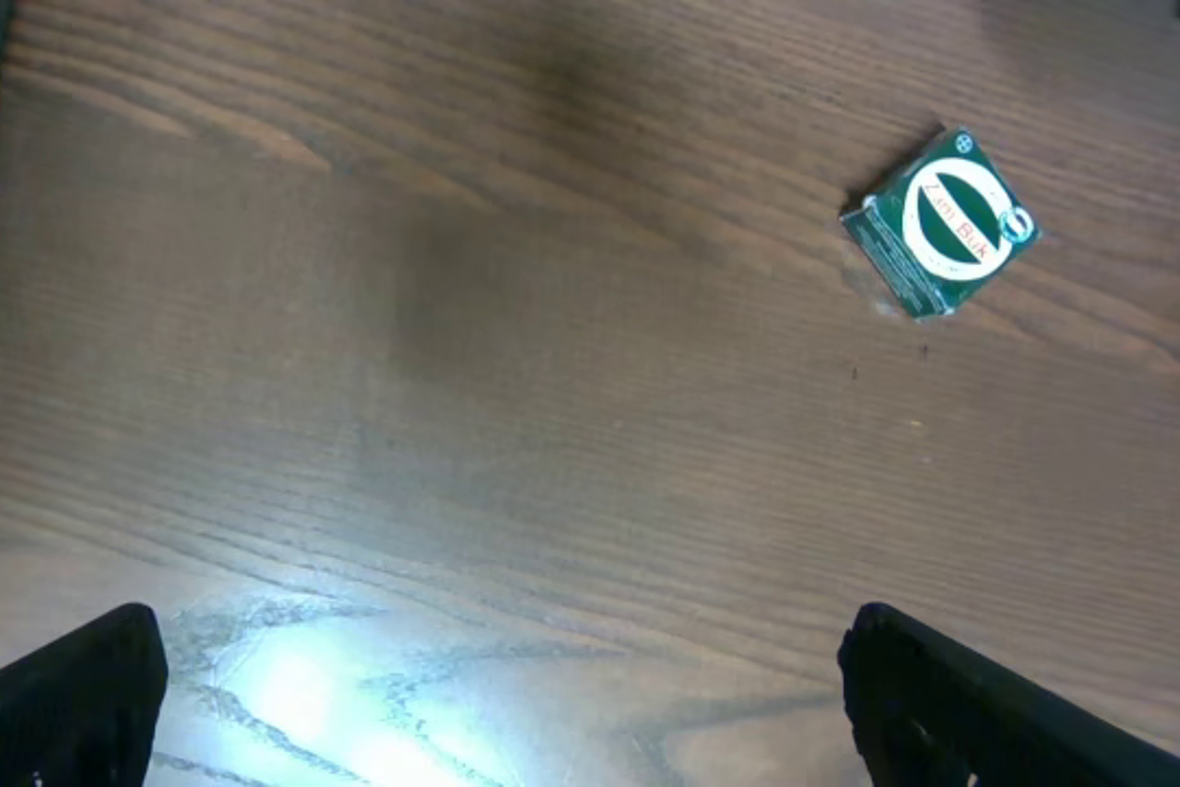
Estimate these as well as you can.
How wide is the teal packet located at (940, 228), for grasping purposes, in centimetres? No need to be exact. approximately 7 cm
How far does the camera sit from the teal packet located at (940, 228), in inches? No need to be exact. approximately 13 in
